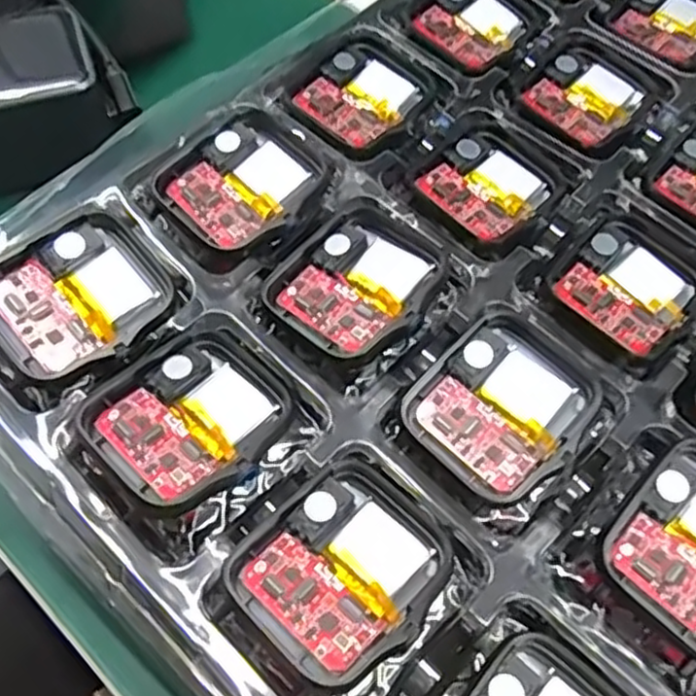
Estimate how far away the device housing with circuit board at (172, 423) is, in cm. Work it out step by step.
Opposite edges: (114, 482), (262, 361)
Real size ≈ 4.5 cm
Apparent size = √((262 − 114)² + (482 − 361)²) = 191 px
Focal length ≈ 690 px
Depth = focal length × real size ÷ apparent size = 690 × 4.5 ÷ 191 = 16.3 cm
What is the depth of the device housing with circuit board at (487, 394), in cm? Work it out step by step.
Opposite edges: (567, 347), (445, 469)
Real size ≈ 4.3 cm
Apparent size = √((567 − 445)² + (469 − 347)²) = 173 px
Depth = focal length × real size ÷ apparent size = 690 × 4.3 ÷ 173 = 17.2 cm
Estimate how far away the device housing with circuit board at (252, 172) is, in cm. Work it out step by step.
Opposite edges: (190, 232), (305, 142)
Real size ≈ 4.2 cm
Apparent size = √((305 − 190)² + (232 − 142)²) = 146 px
Depth = focal length × real size ÷ apparent size = 690 × 4.2 ÷ 146 = 19.8 cm
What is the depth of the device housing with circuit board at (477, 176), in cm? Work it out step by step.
Opposite edges: (425, 158), (534, 242)
Real size ≈ 4.1 cm
Apparent size = √((534 − 425)² + (242 − 158)²) = 138 px
Depth = focal length × real size ÷ apparent size = 690 × 4.1 ÷ 138 = 20.5 cm
